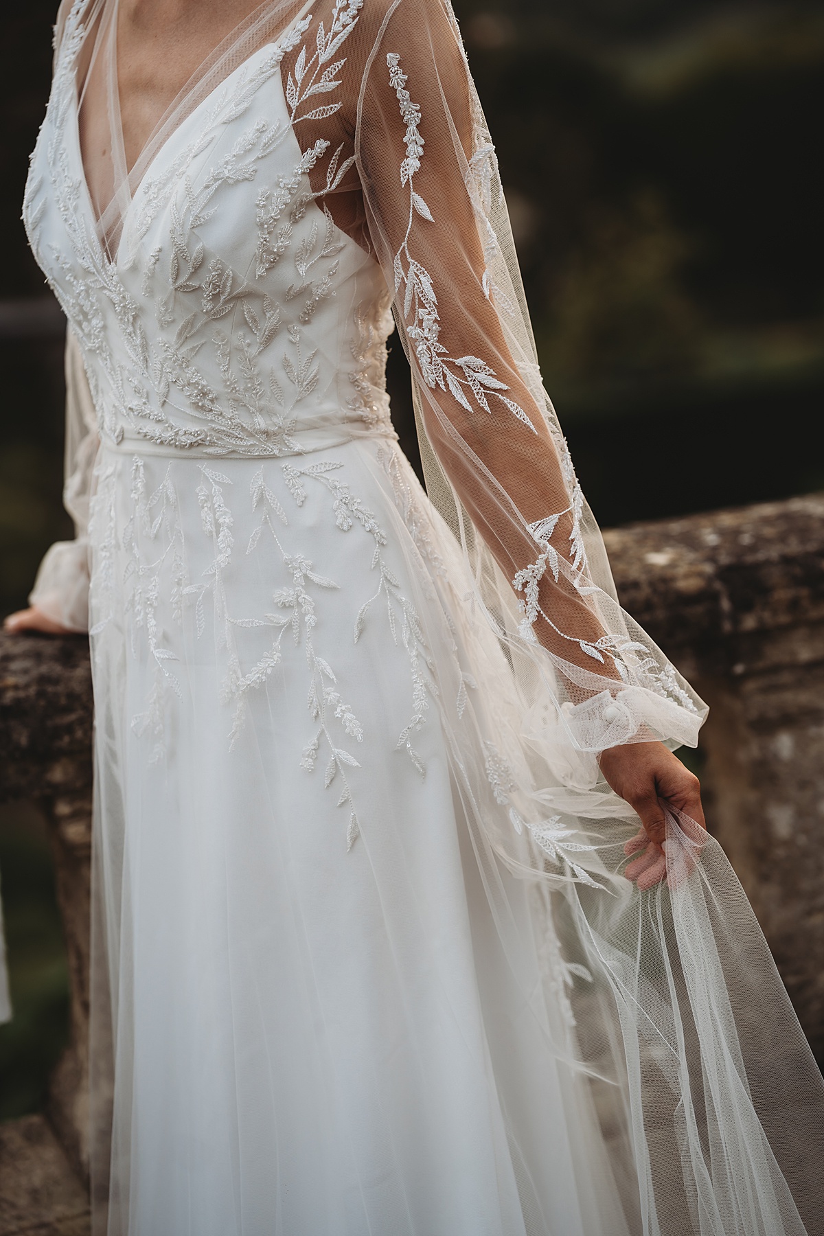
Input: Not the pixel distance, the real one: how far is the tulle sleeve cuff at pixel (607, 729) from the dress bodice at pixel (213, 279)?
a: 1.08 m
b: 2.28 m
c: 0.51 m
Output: c
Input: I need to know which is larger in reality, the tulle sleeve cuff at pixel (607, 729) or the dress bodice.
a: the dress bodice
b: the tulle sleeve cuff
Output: a
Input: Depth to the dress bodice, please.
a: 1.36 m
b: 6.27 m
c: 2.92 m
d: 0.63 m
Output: a
